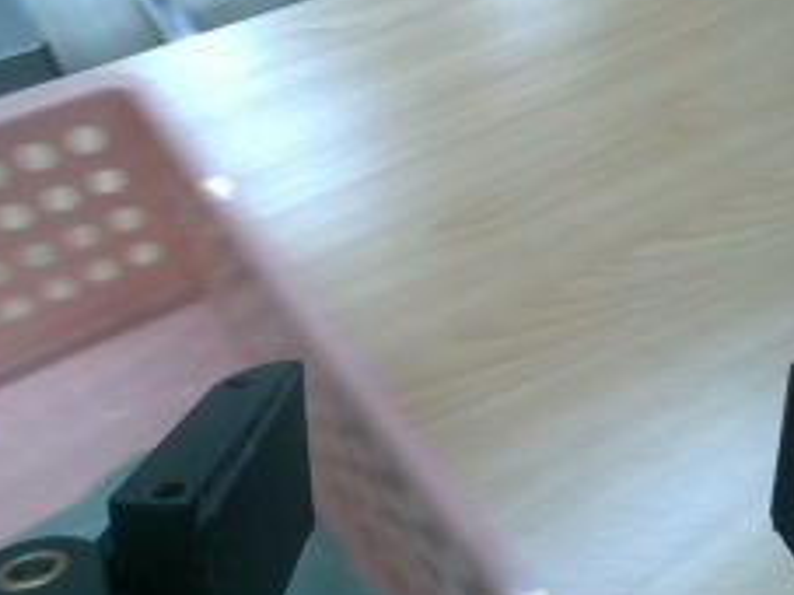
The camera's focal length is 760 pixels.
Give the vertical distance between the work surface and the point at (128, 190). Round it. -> 2 inches
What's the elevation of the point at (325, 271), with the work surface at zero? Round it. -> 0 inches
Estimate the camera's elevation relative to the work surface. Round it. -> 8 inches
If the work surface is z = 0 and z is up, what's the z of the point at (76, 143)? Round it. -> 3 inches
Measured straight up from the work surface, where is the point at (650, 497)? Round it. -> 0 inches
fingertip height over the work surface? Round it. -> 4 inches
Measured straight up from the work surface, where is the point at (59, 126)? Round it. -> 3 inches
